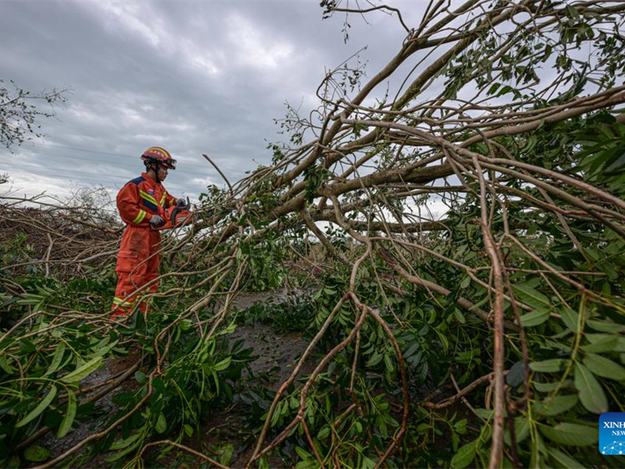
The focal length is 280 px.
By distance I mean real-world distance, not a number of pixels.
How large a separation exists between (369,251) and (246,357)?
924 millimetres

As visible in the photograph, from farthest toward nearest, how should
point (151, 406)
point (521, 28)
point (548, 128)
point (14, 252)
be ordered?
point (14, 252)
point (521, 28)
point (548, 128)
point (151, 406)

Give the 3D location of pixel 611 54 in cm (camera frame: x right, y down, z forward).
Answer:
(188, -113, 186)

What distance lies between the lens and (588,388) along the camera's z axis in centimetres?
59

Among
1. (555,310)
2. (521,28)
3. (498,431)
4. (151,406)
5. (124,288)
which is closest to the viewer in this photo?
(498,431)

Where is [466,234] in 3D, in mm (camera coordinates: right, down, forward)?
(818, -1, 1544)

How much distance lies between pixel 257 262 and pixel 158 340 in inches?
27.2

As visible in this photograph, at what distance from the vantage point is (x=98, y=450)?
3.61 ft

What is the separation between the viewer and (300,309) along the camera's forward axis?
3.13 meters

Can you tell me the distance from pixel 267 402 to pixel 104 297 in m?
2.40

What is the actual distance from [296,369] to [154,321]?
3.40 feet

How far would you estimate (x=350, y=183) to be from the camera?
8.13ft

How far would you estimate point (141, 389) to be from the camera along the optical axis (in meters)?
1.21

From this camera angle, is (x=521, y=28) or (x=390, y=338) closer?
(x=390, y=338)

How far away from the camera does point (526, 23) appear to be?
1812 mm

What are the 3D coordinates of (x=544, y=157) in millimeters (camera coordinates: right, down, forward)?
(1197, -401, 1509)

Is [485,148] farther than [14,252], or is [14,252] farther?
[14,252]

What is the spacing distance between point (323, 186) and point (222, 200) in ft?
3.35

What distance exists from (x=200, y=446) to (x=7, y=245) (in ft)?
14.7

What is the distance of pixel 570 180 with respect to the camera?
0.72 meters

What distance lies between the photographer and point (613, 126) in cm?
112

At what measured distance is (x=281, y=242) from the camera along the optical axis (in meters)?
2.52

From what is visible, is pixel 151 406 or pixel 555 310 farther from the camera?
pixel 151 406
